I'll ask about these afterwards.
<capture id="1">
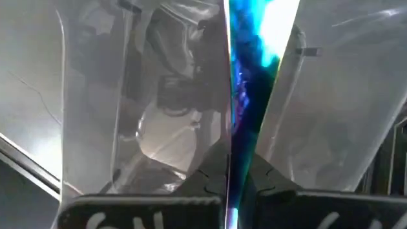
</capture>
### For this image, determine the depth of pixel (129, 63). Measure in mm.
160 millimetres

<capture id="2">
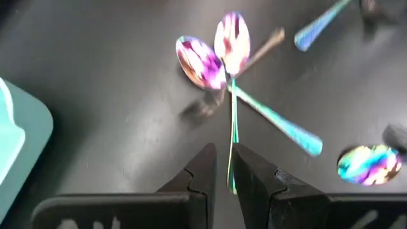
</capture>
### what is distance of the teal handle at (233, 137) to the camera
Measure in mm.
238 millimetres

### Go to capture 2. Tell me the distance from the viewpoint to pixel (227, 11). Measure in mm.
263 millimetres

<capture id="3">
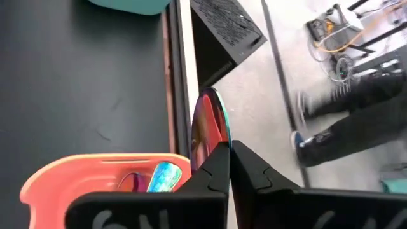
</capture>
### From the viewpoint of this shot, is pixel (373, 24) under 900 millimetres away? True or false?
false

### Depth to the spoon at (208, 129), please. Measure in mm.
130 millimetres

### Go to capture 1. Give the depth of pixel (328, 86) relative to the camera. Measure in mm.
155 millimetres

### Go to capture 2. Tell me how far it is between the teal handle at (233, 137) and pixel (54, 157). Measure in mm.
193 millimetres

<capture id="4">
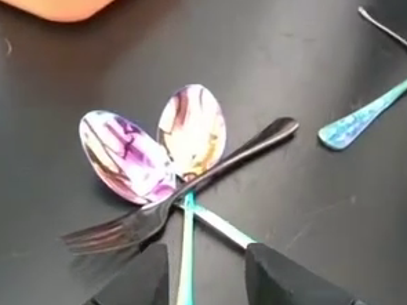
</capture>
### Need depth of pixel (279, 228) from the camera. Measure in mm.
253 millimetres

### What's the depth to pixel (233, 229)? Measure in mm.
246 millimetres

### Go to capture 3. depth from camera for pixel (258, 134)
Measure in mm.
1473 millimetres

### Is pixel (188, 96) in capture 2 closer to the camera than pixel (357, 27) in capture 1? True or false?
false

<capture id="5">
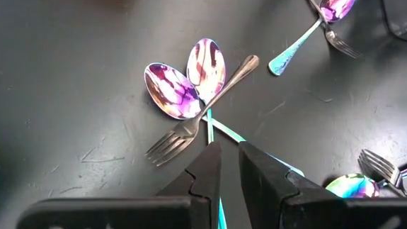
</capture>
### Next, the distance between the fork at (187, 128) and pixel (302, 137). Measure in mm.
141 millimetres

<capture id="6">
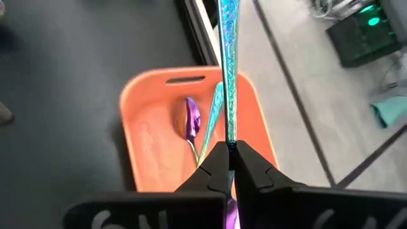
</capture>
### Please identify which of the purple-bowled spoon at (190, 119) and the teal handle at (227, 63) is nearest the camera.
the teal handle

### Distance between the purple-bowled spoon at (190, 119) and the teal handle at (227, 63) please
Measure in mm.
166 millimetres

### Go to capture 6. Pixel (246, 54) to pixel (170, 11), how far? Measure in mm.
1321 millimetres

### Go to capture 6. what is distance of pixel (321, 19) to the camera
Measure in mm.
2226 millimetres

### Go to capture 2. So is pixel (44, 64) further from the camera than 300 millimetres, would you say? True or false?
false

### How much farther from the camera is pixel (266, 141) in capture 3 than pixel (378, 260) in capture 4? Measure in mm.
1253 millimetres

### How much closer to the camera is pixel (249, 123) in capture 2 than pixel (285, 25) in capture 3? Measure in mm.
1807 millimetres

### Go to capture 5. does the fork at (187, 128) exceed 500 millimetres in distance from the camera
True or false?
false

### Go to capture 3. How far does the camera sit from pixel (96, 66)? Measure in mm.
261 millimetres

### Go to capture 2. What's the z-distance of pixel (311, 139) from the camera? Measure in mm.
249 millimetres

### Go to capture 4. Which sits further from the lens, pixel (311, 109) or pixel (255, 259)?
pixel (311, 109)

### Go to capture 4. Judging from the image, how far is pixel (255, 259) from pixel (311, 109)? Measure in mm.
245 millimetres

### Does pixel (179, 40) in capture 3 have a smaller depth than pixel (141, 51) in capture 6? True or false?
false

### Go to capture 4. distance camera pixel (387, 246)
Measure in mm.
253 millimetres

